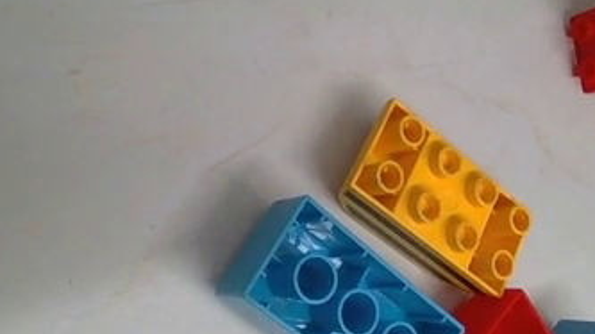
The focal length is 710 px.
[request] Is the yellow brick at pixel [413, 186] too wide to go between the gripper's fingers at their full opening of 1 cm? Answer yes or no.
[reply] yes
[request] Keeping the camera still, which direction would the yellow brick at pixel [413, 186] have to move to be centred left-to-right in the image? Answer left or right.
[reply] left
